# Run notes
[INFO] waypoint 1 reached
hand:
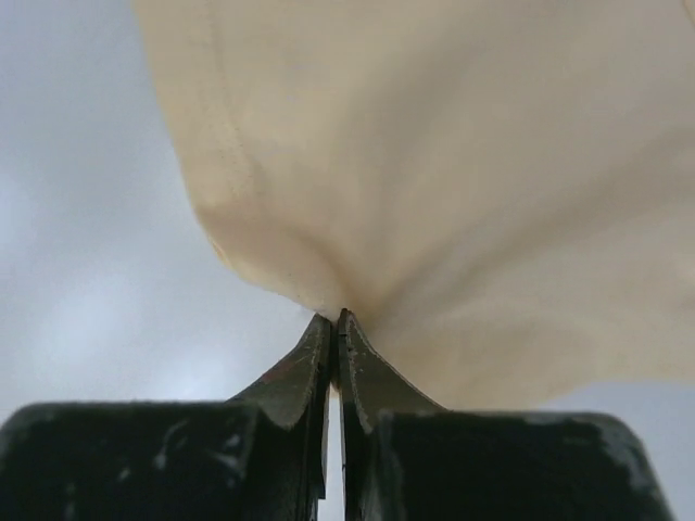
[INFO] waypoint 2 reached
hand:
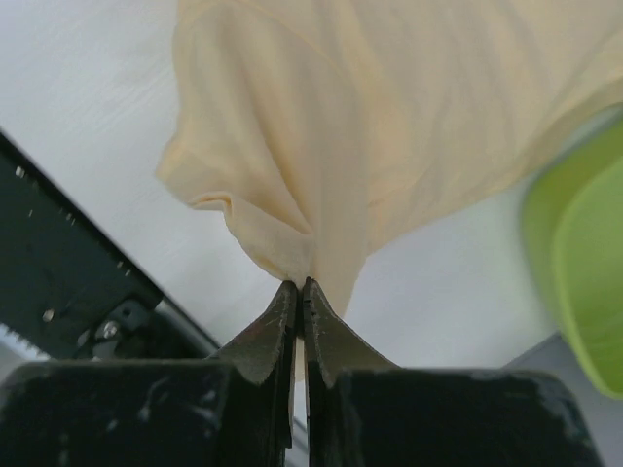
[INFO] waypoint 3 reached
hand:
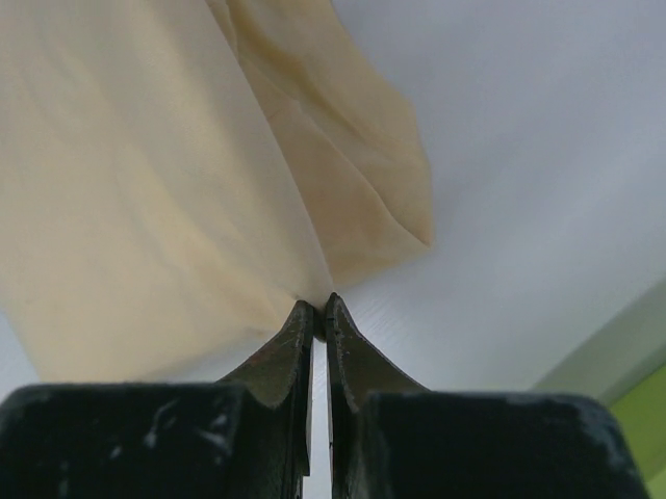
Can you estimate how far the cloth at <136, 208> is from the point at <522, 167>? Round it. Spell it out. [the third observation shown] Twenty-three centimetres
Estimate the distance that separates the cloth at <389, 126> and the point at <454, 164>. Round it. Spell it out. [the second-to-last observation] Seven centimetres
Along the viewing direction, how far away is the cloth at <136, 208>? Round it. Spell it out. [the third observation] Twenty-four centimetres
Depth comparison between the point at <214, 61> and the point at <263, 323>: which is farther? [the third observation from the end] The point at <263, 323>
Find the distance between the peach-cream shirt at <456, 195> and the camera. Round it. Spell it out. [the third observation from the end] Fourteen centimetres
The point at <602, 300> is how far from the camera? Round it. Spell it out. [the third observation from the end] Sixteen centimetres
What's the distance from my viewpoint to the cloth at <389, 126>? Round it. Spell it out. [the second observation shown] Thirty-one centimetres
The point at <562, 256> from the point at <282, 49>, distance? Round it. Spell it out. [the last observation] Twenty-one centimetres
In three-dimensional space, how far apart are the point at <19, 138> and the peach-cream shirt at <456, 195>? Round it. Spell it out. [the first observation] Fifteen centimetres
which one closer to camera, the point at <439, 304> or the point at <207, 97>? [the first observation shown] The point at <207, 97>
